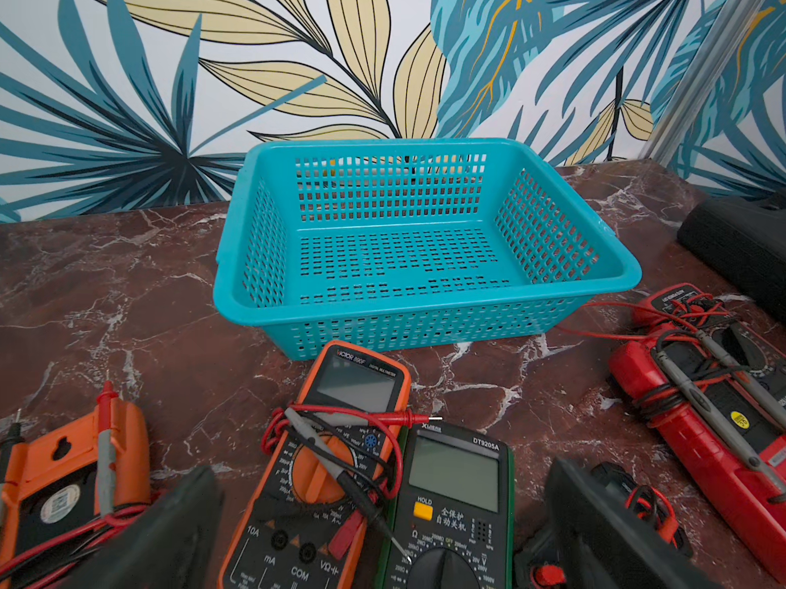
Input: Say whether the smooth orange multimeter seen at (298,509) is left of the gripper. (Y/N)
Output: Y
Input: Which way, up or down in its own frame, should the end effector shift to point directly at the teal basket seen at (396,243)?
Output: down
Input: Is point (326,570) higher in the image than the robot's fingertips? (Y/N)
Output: N
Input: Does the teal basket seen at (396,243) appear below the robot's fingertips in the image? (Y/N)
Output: N
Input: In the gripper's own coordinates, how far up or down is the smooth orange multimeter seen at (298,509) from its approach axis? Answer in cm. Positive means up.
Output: -12.7
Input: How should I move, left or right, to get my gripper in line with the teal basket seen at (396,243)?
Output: right
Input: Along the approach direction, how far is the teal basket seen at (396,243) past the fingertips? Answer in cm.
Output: 36.9
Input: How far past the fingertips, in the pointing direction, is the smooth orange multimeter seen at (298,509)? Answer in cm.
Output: 6.8
